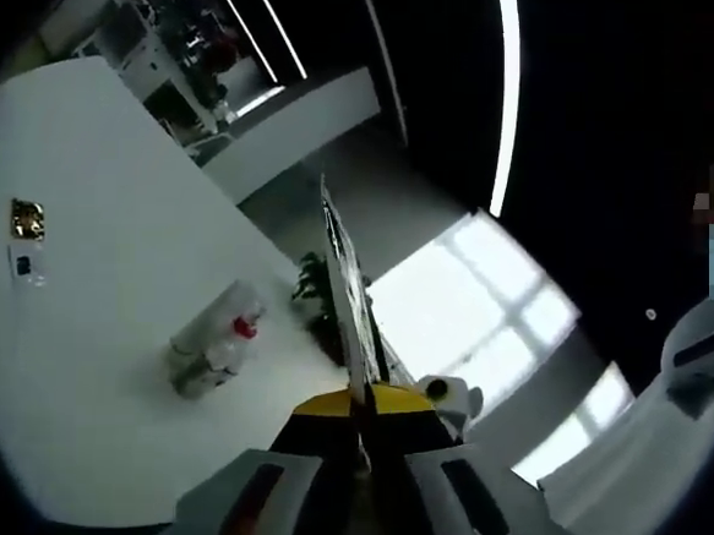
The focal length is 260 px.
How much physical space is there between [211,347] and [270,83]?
5.768 m

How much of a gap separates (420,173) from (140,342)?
3.449 m

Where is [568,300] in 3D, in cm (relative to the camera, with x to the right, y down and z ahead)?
(226.3, 35.2, 206.6)

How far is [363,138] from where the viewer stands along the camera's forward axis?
147.53 inches

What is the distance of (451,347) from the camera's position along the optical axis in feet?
7.539

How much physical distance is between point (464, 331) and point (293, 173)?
10.566 feet

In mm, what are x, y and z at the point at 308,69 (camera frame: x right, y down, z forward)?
(-934, -3802, 3834)

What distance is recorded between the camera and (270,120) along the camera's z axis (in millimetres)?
2398

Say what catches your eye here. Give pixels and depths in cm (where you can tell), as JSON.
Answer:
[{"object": "thin flat sachet", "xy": [348, 295]}, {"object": "potted plant", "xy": [314, 295], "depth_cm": 108.4}]

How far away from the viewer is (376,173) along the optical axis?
11.056ft

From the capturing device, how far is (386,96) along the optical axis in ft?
10.025

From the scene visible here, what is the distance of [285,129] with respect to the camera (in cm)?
258.2

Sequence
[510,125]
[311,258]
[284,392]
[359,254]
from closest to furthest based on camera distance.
1. [284,392]
2. [311,258]
3. [510,125]
4. [359,254]

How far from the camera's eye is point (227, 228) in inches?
35.66

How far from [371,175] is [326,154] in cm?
91.6

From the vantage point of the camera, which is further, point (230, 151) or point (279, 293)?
point (230, 151)

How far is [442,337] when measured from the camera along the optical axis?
236.2 cm
